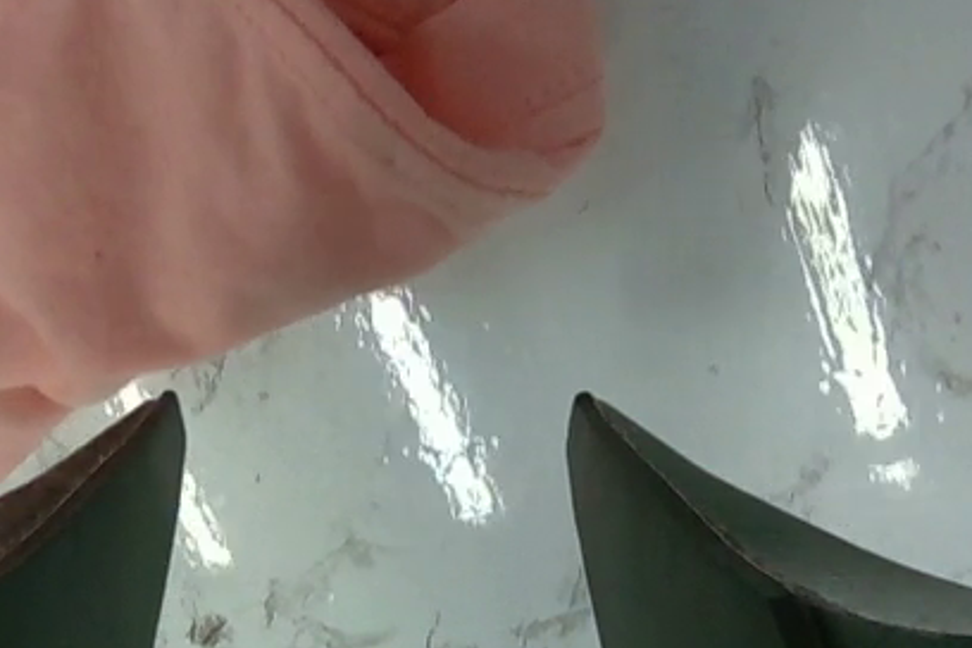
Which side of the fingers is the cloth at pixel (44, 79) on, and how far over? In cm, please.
From here, 6 centimeters to the left.
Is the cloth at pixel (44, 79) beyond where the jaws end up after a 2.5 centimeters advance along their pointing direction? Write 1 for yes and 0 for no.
1
